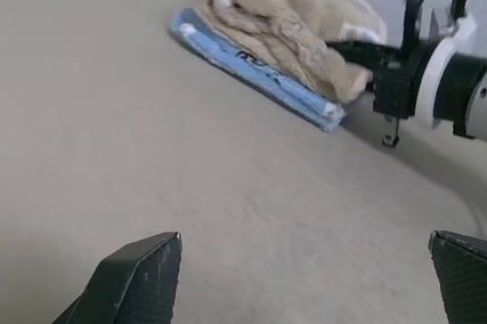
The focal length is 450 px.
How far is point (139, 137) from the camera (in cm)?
26.8
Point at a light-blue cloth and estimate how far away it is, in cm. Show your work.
Location: (252, 70)
Edge pixels: (174, 18), (338, 126)
Apparent size = √((338 − 174)² + (126 − 18)²) = 196 px
Physical size ≈ 16.9 cm
Depth = focal length × physical size / apparent size = 450 × 16.9 / 196 = 38.8 cm
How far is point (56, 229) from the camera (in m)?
0.197
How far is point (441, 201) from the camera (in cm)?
37.0
